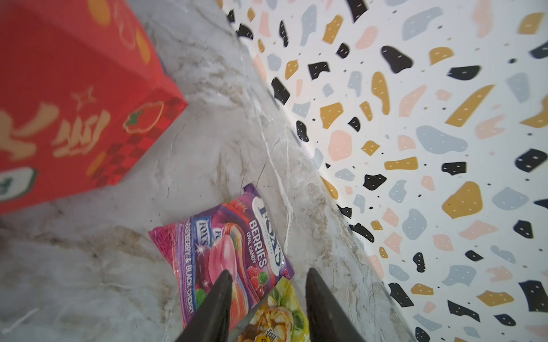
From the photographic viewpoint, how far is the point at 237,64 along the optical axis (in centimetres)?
38.8

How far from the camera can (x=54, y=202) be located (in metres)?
0.169

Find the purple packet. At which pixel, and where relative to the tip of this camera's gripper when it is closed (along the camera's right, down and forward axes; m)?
(234,251), offset (-0.038, 0.035, 0.120)

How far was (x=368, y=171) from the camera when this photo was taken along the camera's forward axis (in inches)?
14.85

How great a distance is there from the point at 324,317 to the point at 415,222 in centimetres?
38.3

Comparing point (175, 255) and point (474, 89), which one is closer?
point (175, 255)

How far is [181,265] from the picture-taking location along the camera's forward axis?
177 millimetres

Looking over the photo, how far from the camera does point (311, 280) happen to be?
85 mm

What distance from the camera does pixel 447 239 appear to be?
1.084ft

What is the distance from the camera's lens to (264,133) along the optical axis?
360mm

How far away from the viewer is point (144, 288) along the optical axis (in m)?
0.184

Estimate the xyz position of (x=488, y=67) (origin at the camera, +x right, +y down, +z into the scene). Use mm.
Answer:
(275, -121, 240)

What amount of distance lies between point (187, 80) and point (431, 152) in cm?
40.1

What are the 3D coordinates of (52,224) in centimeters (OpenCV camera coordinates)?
(-18.7, 4.4, 16.4)

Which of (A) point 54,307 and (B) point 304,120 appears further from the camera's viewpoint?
(B) point 304,120

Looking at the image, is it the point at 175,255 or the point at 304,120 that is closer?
the point at 175,255

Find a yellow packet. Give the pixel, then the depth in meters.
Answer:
[278,316], 0.215 meters

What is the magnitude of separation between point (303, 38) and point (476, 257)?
18.31 inches
